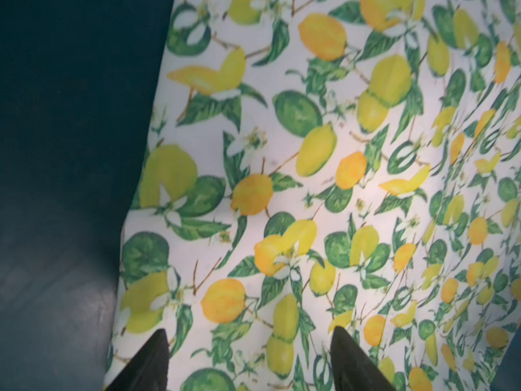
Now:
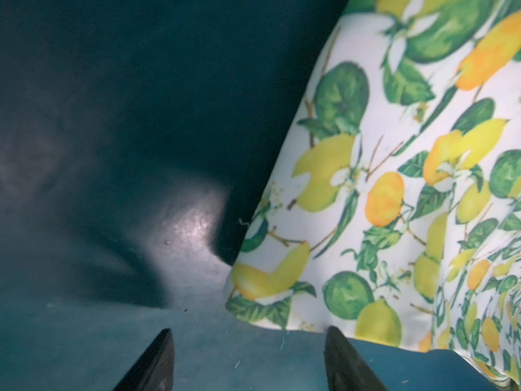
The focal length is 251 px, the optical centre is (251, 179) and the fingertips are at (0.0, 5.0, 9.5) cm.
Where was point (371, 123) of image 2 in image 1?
[180, 257]
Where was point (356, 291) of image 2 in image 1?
[217, 384]
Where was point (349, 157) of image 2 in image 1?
[165, 285]
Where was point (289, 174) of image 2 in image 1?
[118, 310]
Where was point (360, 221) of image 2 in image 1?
[203, 324]
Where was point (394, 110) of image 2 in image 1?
[198, 242]
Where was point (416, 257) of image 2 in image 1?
[267, 339]
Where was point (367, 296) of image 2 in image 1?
[228, 386]
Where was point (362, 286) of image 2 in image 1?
[222, 378]
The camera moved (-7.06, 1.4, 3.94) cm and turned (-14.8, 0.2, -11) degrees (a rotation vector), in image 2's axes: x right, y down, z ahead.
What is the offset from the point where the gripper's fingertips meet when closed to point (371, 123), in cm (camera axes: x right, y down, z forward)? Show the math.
Match in image 1: (180, 257)
Lens distortion: small
Without the rotation = (180, 257) rotated by (14.8, -0.2, 11) degrees = (175, 176)
Disparity in x = 175 - 371 = -196 px
Pixels from centre = 175 - 251 = -76 px
Depth = (focal length * move right - pixels from centre * move ahead) / disparity = (251 * (-7.06) - (-76) * 3.94) / (-196) = (-1772.06 - (-299.44)) / (-196) = -1472.62 / (-196) = 7.5 cm
Right of the camera = (x - centre x) * depth / focal length = (371 - 251) * 7.5 / 251 = 3.6 cm
Down from the camera = (y - centre y) * depth / focal length = (123 - 179) * 7.5 / 251 = -1.7 cm
Offset = (right, down, depth) - fingertips = (3.6, -1.7, 7.5) - (0.0, 5.0, 9.5) = (3.6, -6.7, -2.0) cm
If I closed now, would that point be between the fingertips? no
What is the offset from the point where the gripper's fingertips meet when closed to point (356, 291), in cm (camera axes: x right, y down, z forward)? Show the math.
Match in image 1: (217, 384)
Lens distortion: small
Without the rotation = (217, 384) rotated by (14.8, -0.2, 11) degrees = (194, 285)
Disparity in x = 194 - 356 = -162 px
Pixels from centre = 194 - 251 = -57 px
Depth = (focal length * move right - pixels from centre * move ahead) / disparity = (251 * (-7.06) - (-57) * 3.94) / (-162) = (-1772.06 - (-224.58)) / (-162) = -1547.48 / (-162) = 9.6 cm
Right of the camera ~ 4.0 cm
Down from the camera ~ 3.9 cm
Offset = (right, down, depth) - fingertips = (4.0, 3.9, 9.6) - (0.0, 5.0, 9.5) = (4.0, -1.1, 0.1) cm
If I closed now, would that point be between the fingertips? maybe
